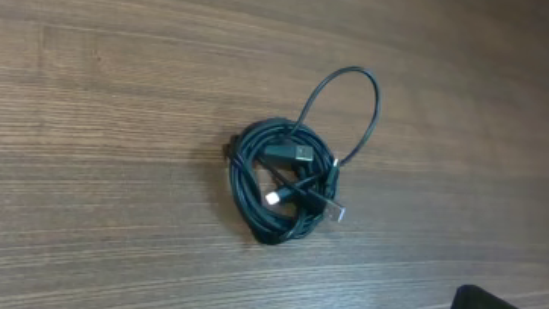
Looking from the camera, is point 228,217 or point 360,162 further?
point 360,162

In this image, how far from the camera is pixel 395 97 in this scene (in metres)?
0.518

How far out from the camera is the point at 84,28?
0.345 m

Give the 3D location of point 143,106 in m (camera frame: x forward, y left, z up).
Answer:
(0.344, 0.094, 0.034)

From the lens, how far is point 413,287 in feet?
1.360

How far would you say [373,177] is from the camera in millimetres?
446

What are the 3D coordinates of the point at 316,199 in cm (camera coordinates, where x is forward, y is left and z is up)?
(35.9, -2.9, -3.2)

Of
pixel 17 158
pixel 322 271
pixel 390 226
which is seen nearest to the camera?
pixel 17 158

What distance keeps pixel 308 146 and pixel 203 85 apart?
3.71 inches

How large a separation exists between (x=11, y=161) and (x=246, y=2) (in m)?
0.267

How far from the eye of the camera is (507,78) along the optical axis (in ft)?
2.223

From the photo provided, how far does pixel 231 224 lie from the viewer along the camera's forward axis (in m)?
0.343

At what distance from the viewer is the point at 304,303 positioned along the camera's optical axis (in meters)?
0.349

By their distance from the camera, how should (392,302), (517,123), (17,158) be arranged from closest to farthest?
(17,158)
(392,302)
(517,123)

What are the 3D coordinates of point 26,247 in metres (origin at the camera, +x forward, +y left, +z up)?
(0.262, 0.138, -0.052)

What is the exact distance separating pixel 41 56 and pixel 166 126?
0.097 m

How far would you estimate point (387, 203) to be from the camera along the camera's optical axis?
1.445 ft

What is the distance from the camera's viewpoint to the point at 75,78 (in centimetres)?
32.2

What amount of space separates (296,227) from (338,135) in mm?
128

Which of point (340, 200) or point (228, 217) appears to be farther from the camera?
point (340, 200)

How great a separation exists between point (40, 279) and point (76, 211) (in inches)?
1.75

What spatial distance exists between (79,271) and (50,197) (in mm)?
47

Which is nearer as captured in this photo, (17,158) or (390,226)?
(17,158)
